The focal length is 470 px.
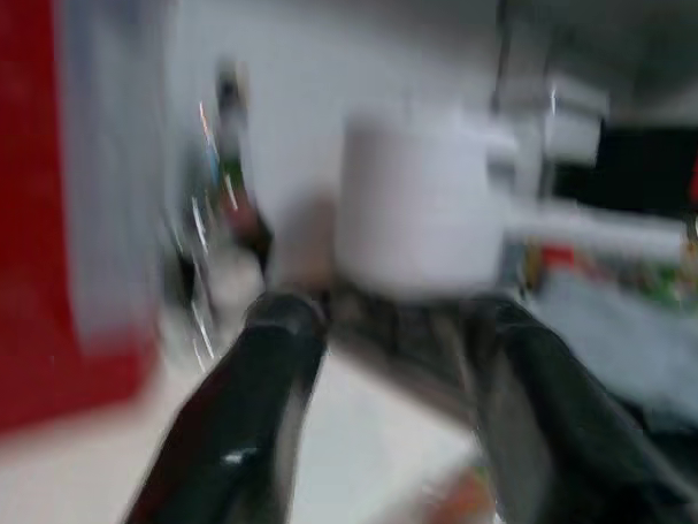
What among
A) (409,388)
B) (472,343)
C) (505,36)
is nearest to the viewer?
(472,343)

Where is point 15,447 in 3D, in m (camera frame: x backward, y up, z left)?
(-0.265, -0.106, 0.191)

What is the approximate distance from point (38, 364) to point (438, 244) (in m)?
0.324

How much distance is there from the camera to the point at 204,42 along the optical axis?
1.543 ft

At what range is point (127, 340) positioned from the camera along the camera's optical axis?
29.2 centimetres

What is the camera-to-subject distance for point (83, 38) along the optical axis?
0.235 m

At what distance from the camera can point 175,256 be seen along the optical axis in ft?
1.343

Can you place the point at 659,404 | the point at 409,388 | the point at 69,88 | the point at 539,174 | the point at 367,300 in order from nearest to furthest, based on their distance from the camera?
the point at 69,88, the point at 659,404, the point at 409,388, the point at 367,300, the point at 539,174

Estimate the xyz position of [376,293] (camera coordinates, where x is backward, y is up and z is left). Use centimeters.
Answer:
(-49.8, -3.3, -2.9)

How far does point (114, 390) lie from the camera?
11.55 inches

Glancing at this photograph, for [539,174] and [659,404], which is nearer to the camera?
[659,404]

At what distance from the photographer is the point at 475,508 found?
0.811 feet

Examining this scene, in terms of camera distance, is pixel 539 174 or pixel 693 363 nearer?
pixel 693 363

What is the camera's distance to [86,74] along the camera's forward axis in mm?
242

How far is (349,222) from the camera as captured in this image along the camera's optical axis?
0.472 meters

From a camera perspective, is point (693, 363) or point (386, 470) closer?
point (386, 470)

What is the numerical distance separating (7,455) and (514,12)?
37.46 inches

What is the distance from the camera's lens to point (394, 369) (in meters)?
0.380

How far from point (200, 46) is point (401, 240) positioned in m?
0.281

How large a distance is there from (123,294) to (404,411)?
20.6 centimetres

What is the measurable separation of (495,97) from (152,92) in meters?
0.712

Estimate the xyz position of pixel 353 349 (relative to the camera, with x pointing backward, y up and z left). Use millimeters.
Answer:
(-414, -78, -4)

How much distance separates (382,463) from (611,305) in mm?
265
